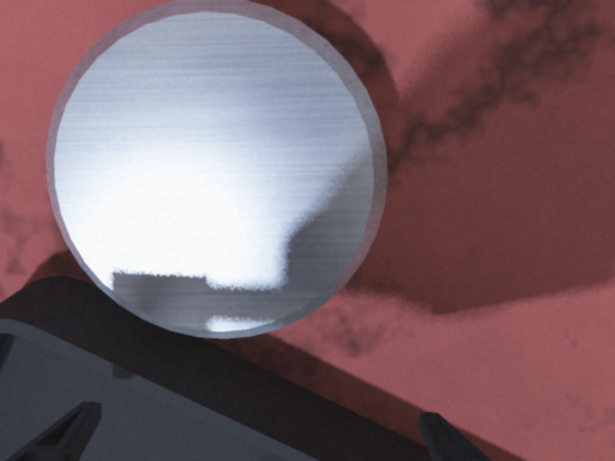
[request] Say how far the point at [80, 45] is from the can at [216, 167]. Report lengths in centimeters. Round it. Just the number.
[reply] 7
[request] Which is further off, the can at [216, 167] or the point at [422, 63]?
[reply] point at [422, 63]
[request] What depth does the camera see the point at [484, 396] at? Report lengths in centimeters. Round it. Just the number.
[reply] 17
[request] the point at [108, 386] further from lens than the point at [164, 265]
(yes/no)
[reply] Yes
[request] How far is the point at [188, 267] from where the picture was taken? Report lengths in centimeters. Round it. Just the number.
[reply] 12
